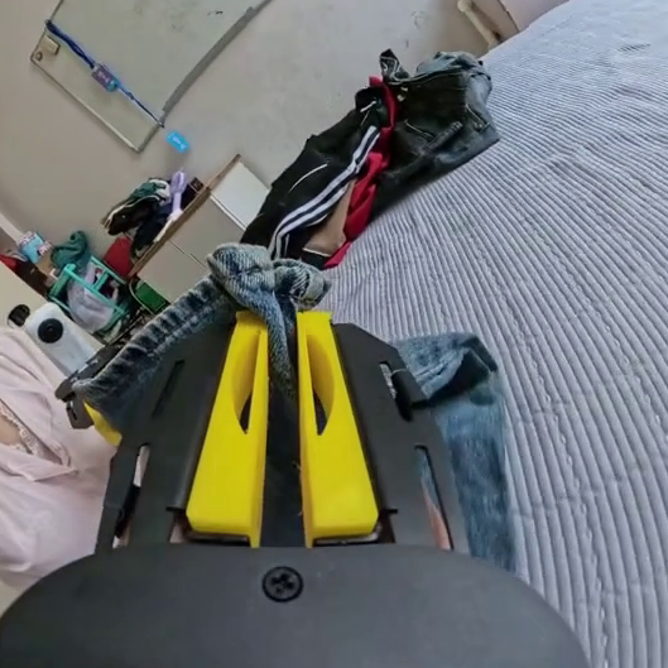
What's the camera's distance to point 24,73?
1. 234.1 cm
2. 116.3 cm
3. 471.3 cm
2.
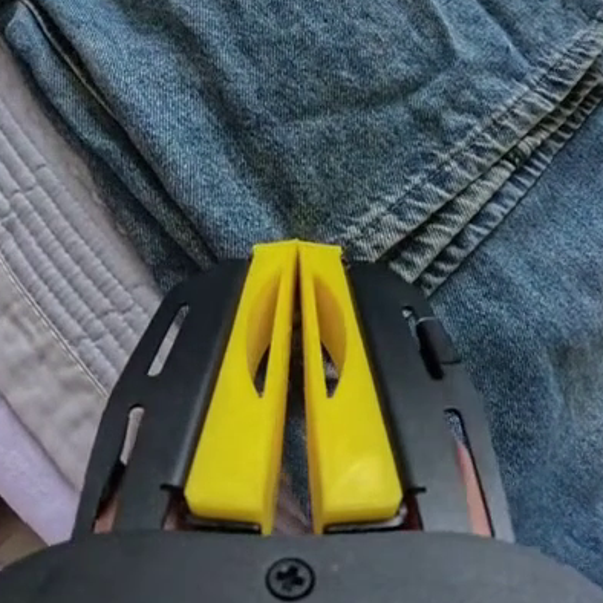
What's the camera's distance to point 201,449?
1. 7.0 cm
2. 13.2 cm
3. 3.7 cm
1.
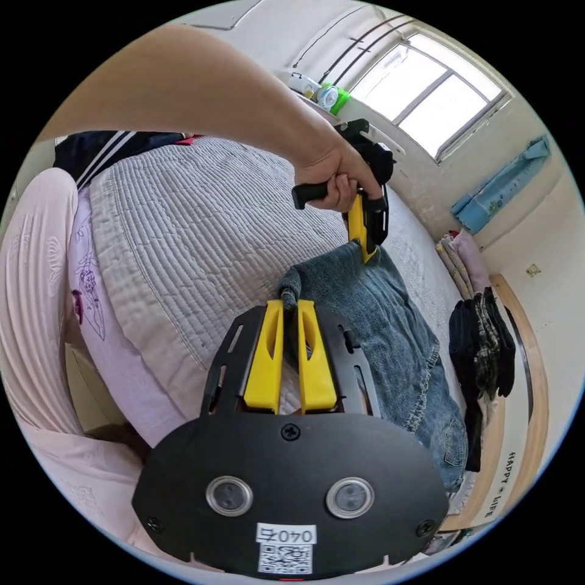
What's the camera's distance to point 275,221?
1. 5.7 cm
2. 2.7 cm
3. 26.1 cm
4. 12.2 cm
3.
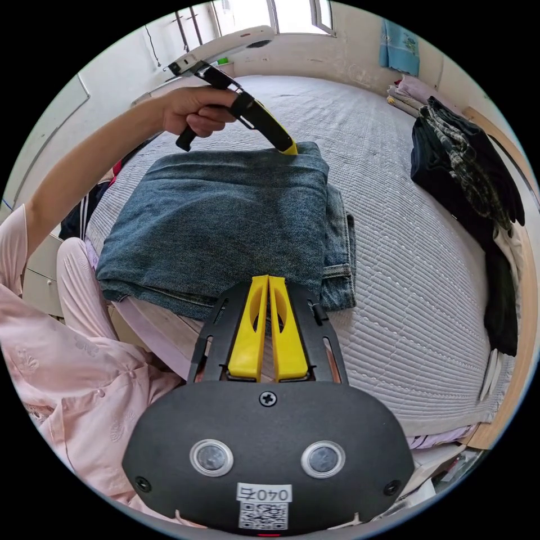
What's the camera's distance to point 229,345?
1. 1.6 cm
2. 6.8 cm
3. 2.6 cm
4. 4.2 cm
2.
